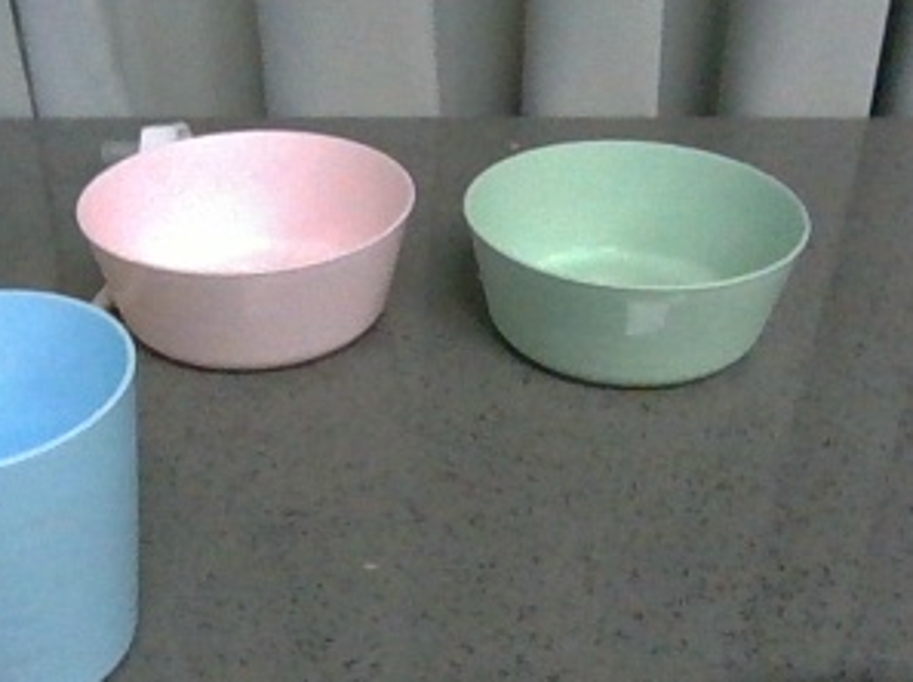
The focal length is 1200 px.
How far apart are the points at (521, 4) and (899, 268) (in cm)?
25.0
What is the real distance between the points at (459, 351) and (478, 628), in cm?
14.2
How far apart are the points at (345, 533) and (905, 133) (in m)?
0.415
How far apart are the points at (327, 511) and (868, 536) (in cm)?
15.9
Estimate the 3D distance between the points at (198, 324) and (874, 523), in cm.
25.1
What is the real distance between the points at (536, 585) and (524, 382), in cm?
10.4
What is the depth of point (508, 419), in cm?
39.8
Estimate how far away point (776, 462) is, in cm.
37.9
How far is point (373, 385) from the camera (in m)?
0.411
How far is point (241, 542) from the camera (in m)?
0.346
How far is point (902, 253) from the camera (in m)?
0.498
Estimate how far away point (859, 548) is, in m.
0.344
